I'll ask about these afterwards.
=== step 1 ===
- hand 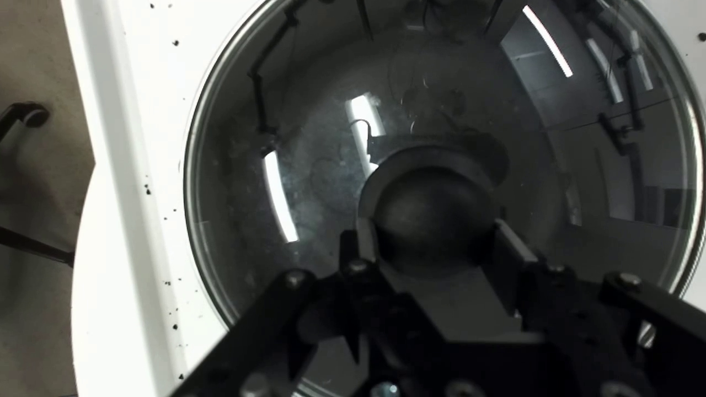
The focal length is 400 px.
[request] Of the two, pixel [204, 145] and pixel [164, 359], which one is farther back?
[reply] Pixel [164, 359]
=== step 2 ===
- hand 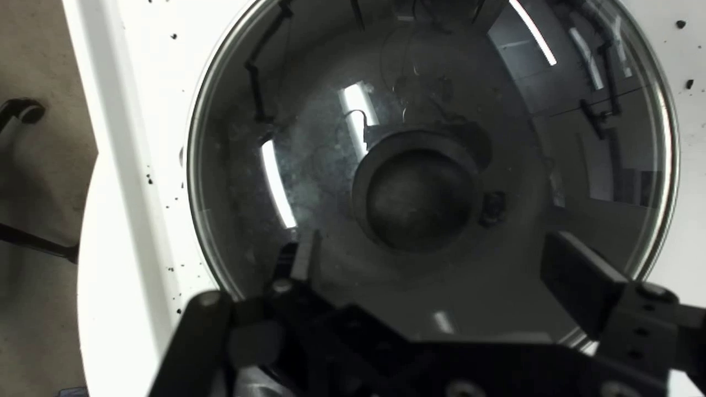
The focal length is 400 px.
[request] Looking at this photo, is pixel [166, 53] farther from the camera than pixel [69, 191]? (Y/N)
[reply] N
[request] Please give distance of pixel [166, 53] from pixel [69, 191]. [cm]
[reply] Around 110.4 cm
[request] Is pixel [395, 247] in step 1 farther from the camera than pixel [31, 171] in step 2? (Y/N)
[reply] N
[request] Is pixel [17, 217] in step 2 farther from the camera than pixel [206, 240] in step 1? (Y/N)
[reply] Y
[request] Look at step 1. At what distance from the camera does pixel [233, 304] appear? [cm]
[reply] Around 22.7 cm
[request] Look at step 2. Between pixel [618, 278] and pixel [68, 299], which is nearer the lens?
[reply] Pixel [618, 278]
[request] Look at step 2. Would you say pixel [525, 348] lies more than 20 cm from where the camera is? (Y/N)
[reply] N
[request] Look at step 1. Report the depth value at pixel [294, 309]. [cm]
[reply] Around 10.6 cm
